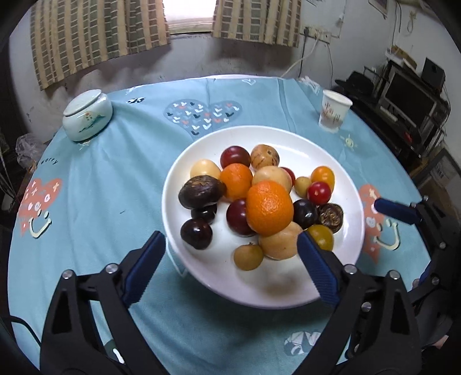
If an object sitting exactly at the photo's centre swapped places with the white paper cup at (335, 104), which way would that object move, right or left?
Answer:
right
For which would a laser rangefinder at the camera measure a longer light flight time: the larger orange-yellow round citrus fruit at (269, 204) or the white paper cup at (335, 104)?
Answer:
the white paper cup
